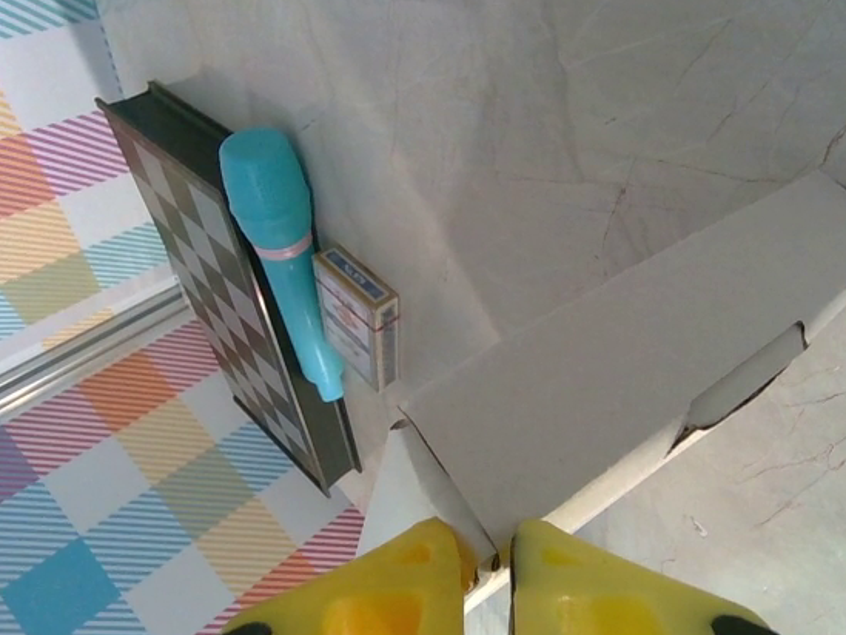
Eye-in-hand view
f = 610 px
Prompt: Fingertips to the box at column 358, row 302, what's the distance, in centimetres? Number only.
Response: 27.7

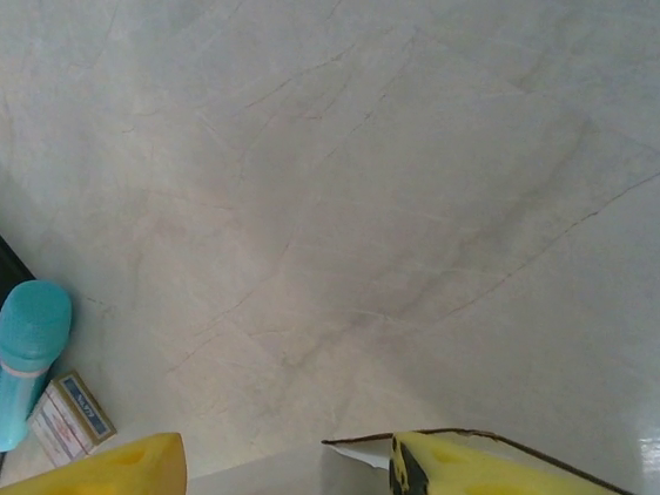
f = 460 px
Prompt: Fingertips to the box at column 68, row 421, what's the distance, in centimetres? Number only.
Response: 29.7

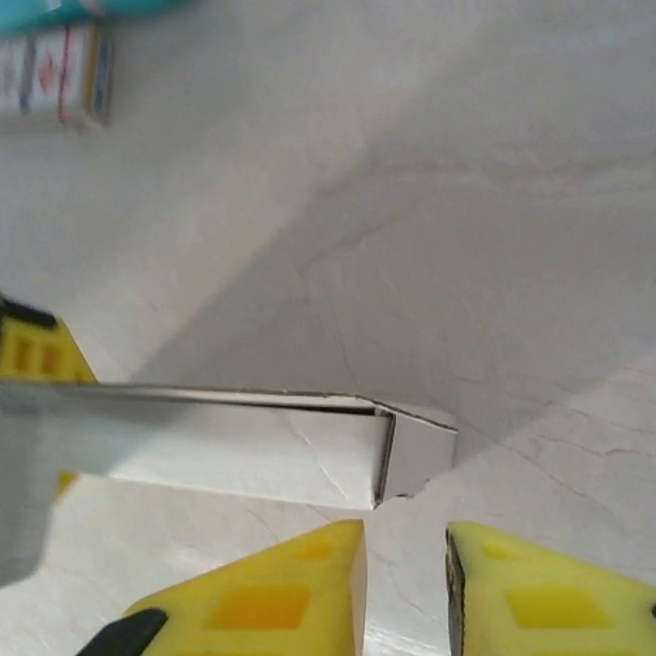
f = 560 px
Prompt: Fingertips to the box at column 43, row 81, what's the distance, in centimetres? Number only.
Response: 38.9

